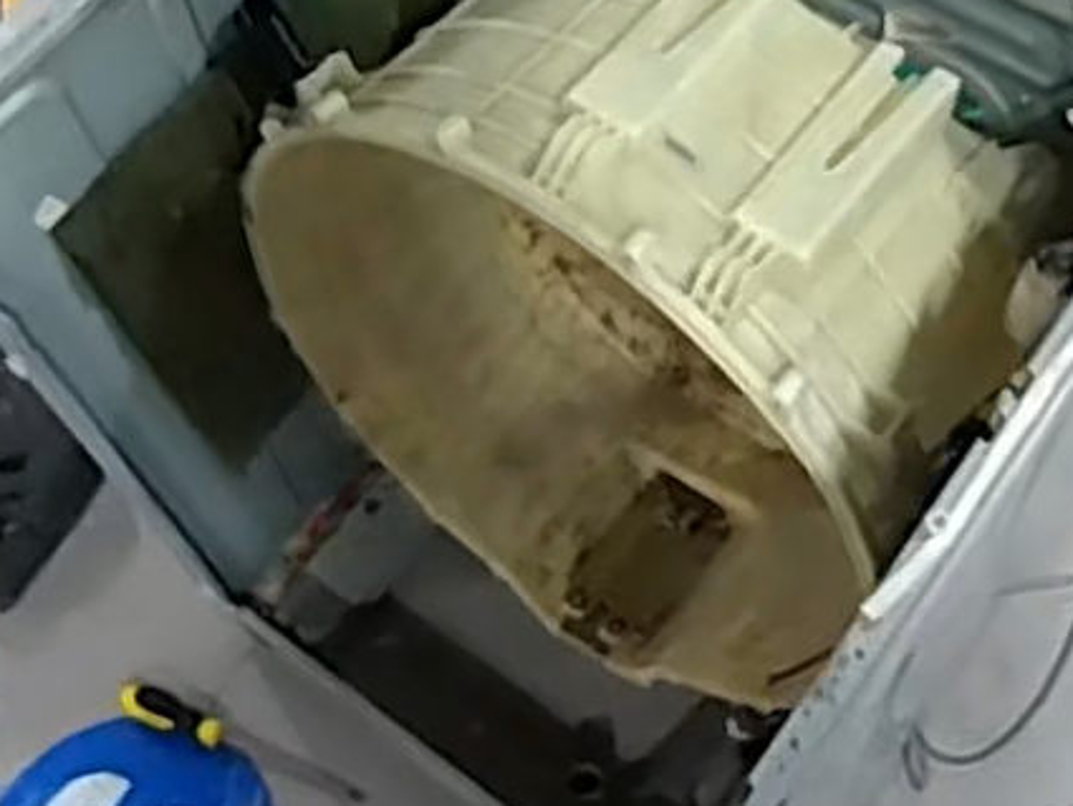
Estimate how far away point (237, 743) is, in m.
1.432
